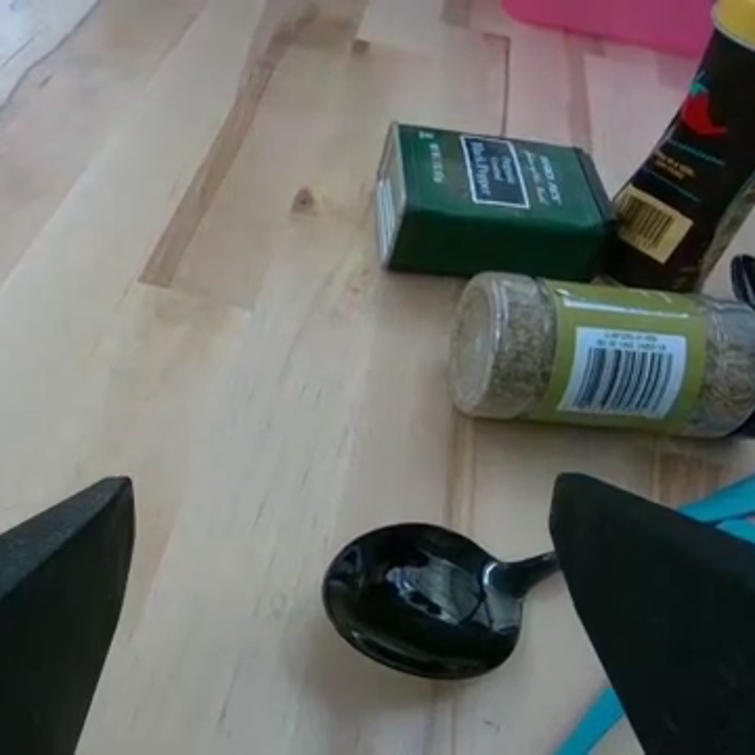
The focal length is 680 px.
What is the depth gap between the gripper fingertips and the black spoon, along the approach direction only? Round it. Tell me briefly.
Around 3 cm to go.
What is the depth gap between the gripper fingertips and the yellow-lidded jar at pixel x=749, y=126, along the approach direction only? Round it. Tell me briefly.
Around 13 cm to go.
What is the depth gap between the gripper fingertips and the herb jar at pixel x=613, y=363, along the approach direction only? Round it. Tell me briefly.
Around 9 cm to go.
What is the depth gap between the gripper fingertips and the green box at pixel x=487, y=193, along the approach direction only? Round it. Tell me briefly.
Around 16 cm to go.
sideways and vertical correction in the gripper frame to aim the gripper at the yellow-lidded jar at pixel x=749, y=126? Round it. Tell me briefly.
It's 13 cm to the right and 6 cm up.
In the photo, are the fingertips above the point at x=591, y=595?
Yes.
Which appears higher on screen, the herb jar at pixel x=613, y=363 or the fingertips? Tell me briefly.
The herb jar at pixel x=613, y=363 is higher in the image.
